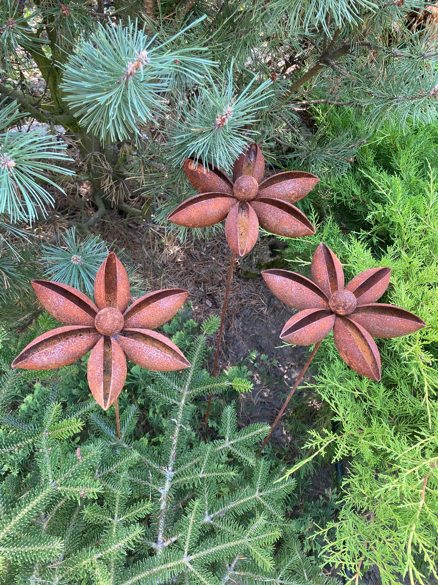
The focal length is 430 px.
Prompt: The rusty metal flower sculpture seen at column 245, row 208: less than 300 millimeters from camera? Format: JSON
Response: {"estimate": false}

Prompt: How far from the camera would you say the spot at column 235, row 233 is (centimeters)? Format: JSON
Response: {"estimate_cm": 56.2}

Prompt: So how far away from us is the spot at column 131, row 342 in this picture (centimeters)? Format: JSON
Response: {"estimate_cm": 54.3}

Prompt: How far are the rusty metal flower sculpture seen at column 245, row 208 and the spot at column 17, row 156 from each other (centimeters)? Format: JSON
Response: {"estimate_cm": 28.5}

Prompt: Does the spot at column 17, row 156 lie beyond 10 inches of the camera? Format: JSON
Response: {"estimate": true}

